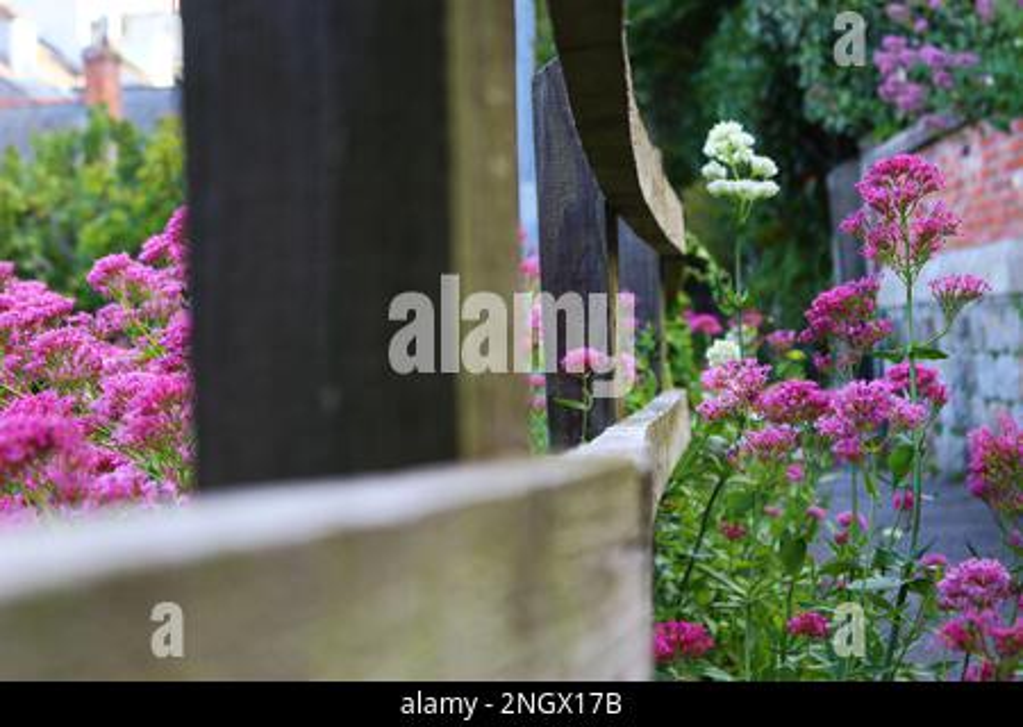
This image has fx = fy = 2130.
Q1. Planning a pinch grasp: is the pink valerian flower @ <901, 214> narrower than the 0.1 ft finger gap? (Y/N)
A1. N

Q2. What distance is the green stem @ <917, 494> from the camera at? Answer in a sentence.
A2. It's roughly 6 ft from the lens.

